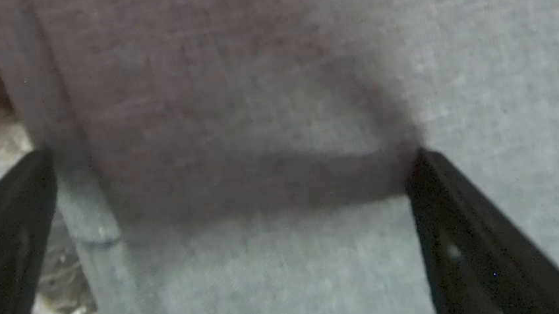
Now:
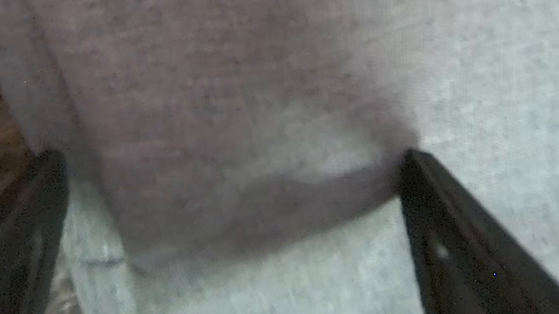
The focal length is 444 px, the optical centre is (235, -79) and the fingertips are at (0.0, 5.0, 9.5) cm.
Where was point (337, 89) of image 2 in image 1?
[305, 40]
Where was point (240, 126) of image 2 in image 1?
[216, 75]
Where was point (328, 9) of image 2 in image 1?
out of view
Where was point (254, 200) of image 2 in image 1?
[239, 159]
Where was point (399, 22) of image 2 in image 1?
out of view
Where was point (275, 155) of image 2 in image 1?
[254, 109]
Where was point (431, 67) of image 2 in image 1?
[406, 28]
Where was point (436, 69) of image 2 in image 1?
[412, 31]
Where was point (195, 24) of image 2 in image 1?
out of view
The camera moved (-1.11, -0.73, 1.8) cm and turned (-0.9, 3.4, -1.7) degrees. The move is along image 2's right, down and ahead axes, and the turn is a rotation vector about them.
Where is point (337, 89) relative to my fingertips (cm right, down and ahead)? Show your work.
Match in image 1: (305, 40)
Lens distortion: small
Without the rotation = (305, 40) rotated by (0.9, -3.4, 1.7) degrees = (275, 33)
Disparity in x = 275 - 337 = -62 px
Pixels from centre = 275 - 235 = 40 px
Depth = (focal length * move right - pixels from centre * move ahead) / disparity = (444 * (-1.11) - 40 * 1.8) / (-62) = (-492.84 - 72) / (-62) = -564.84 / (-62) = 9.1 cm
Right of the camera ≈ 2.1 cm
Down from the camera ≈ 3.2 cm
Offset = (right, down, depth) - fingertips = (2.1, 3.2, 9.1) - (0.0, 5.0, 9.5) = (2.1, -1.8, -0.4) cm
Would the fingertips close on that exact spot? maybe
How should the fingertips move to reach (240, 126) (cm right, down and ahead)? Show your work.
Match in image 1: (216, 75)
Lens distortion: small
Without the rotation = (216, 75) rotated by (0.9, -3.4, 1.7) degrees = (185, 67)
Disparity in y = 67 - 126 = -59 px
Pixels from centre = 67 - (-79) = 146 px
Depth = (focal length * move down - pixels from centre * move ahead) / disparity = (444 * (-0.73) - 146 * 1.8) / (-59) = (-324.12 - 262.8) / (-59) = -586.92 / (-59) = 9.9 cm
Right of the camera ≈ 0.1 cm
Down from the camera ≈ 4.3 cm
Offset = (right, down, depth) - fingertips = (0.1, 4.3, 9.9) - (0.0, 5.0, 9.5) = (0.1, -0.7, 0.4) cm
Would the fingertips close on that exact spot? maybe
